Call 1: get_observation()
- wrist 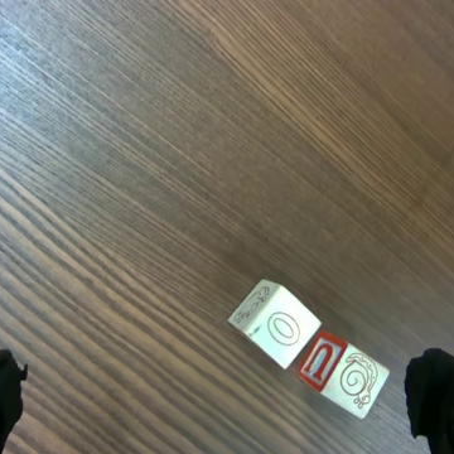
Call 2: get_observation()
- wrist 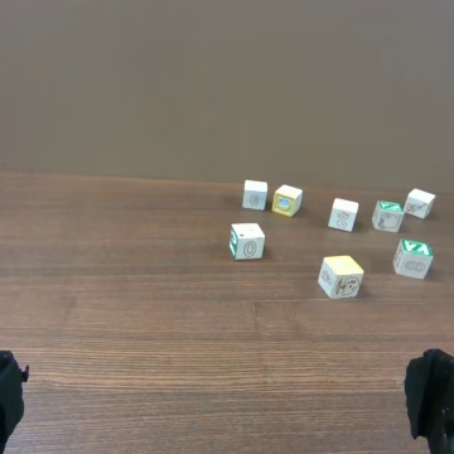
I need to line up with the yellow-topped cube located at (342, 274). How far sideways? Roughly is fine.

116 millimetres right

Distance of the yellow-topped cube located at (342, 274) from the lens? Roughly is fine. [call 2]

391 millimetres

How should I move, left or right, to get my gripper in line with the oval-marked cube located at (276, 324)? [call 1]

right

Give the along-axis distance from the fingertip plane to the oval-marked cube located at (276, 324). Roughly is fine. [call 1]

87 millimetres

